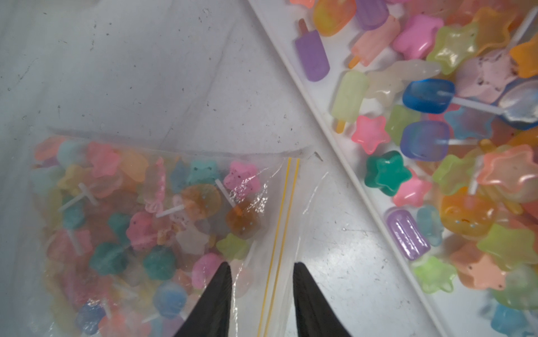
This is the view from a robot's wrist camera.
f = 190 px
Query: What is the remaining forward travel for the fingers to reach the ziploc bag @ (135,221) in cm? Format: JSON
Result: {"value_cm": 3.5}
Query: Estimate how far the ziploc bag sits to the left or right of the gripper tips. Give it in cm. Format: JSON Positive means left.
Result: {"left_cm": 8.7}
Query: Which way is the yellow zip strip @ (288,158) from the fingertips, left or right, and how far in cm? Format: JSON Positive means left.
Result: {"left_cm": -1.6}
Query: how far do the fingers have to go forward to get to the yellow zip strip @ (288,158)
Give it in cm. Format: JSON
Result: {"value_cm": 5.4}
